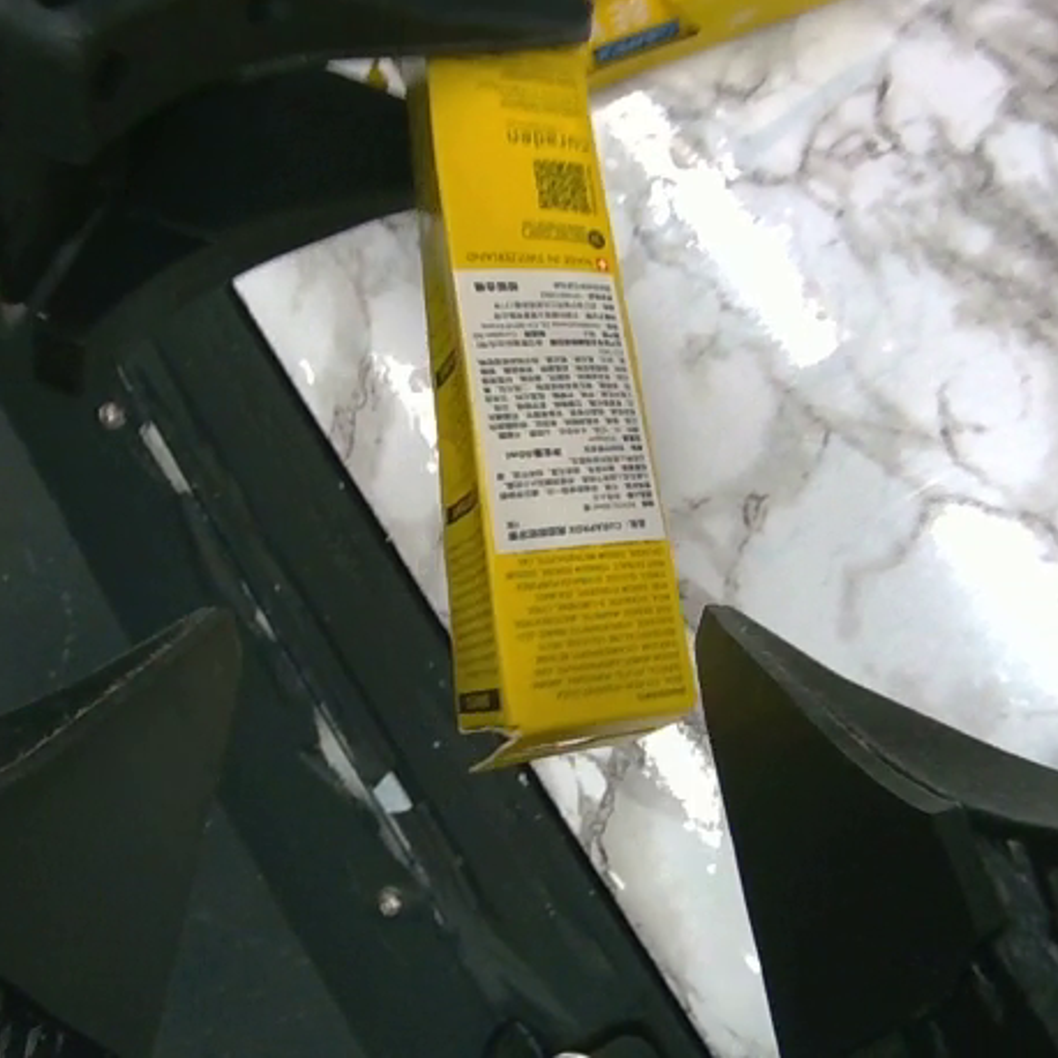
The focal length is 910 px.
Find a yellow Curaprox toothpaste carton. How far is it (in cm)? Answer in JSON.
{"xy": [564, 597], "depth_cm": 15.3}
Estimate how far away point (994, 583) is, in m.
0.303
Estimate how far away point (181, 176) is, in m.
0.183
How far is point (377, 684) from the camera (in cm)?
36.7
